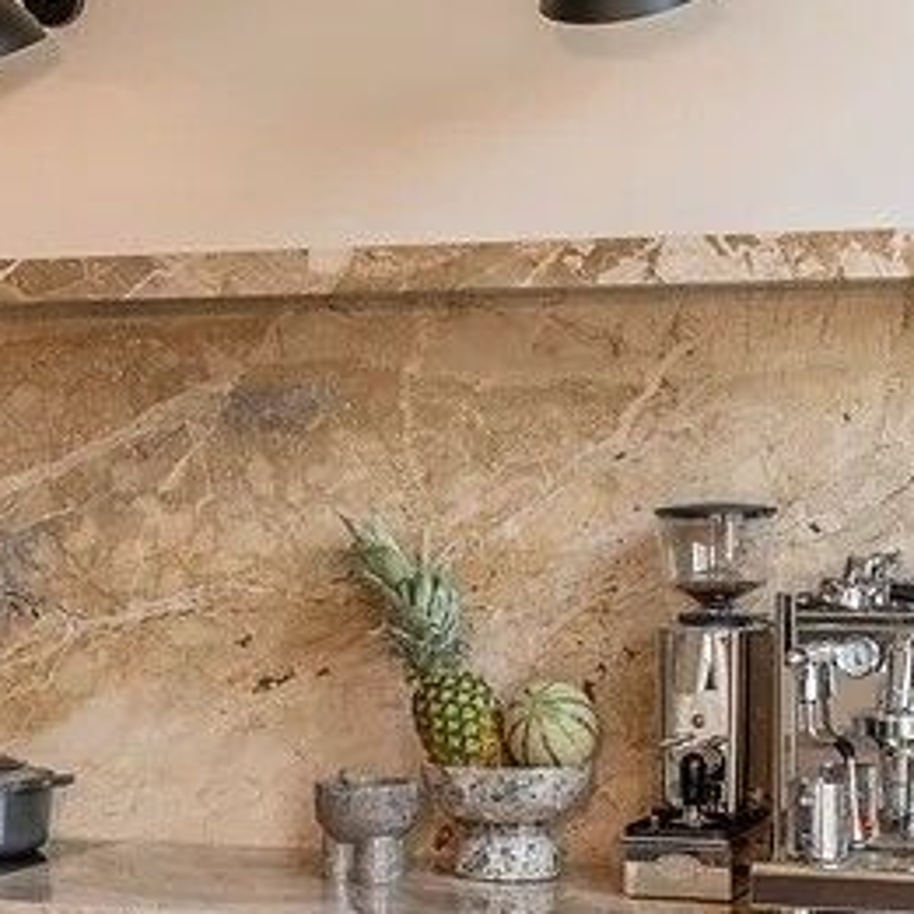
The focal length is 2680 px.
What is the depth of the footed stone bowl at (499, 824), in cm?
340.4
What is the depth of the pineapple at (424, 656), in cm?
353.9
